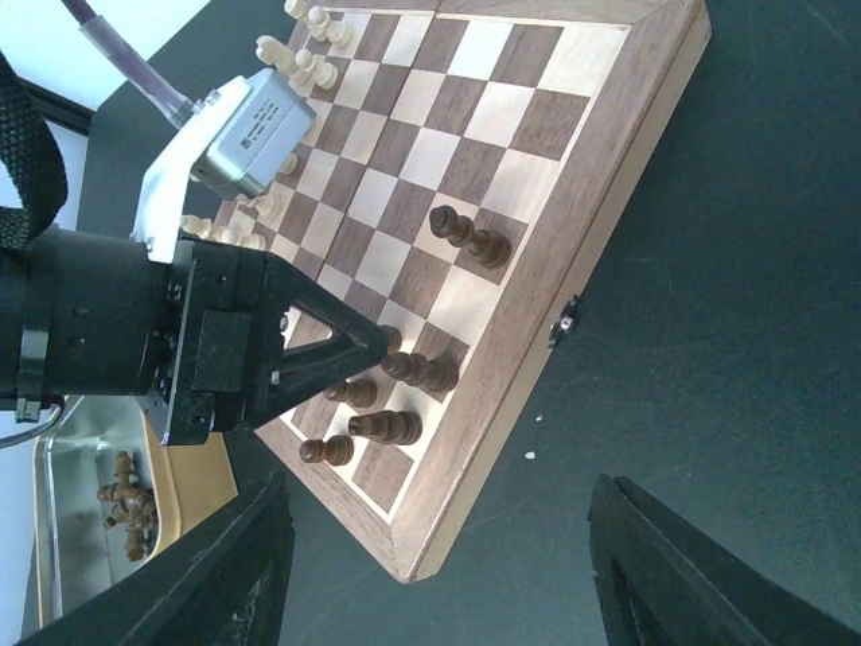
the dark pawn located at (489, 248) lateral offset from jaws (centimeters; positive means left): -2.2
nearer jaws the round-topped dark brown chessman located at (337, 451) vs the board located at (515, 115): round-topped dark brown chessman
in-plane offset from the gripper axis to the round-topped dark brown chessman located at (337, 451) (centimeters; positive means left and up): [5.0, -10.4]
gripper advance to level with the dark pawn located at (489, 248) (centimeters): 15.2
